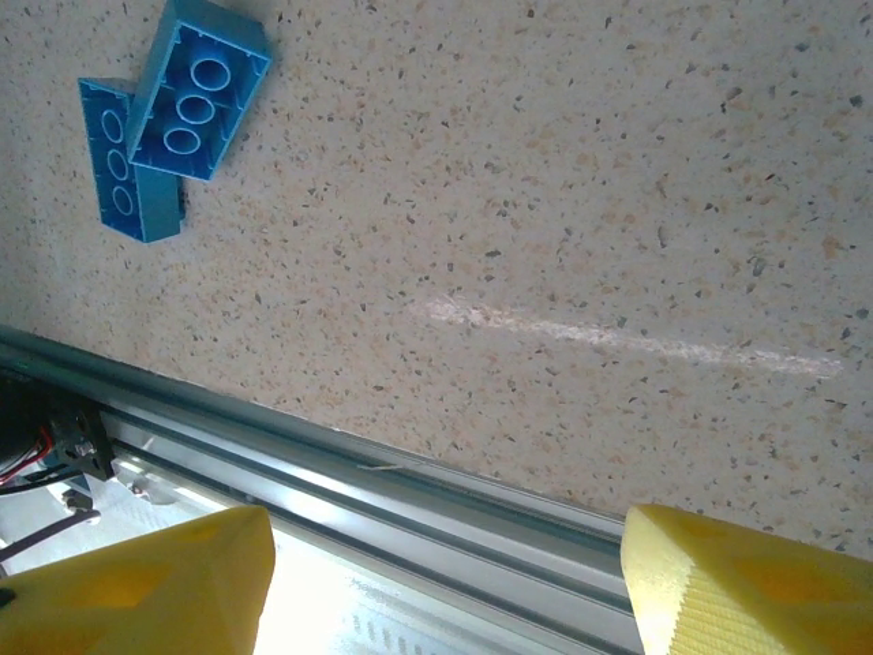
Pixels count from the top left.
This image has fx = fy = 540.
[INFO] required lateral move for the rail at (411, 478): Left.
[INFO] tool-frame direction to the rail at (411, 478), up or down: Down.
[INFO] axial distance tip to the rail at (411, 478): 0.131 m.
